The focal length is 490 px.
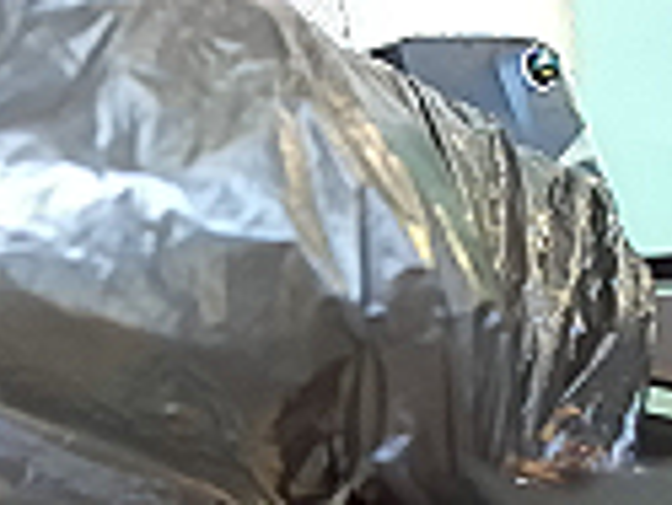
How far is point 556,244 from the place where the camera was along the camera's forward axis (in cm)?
15.3

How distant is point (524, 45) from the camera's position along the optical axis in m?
0.608

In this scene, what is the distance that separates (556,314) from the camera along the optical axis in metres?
0.144

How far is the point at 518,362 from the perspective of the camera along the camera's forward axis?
0.136m

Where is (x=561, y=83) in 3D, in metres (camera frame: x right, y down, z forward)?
(0.282, -0.213, 0.626)

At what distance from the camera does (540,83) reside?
1.999ft

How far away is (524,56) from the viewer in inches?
23.81

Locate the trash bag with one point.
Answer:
(131, 271)

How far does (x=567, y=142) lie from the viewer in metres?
0.619

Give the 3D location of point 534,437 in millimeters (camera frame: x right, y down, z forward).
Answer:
(56, 52, 140)

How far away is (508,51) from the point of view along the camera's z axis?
23.80 inches
